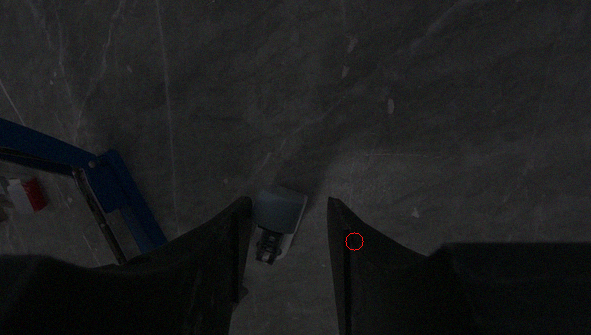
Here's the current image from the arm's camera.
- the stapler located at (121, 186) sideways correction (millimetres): left 150
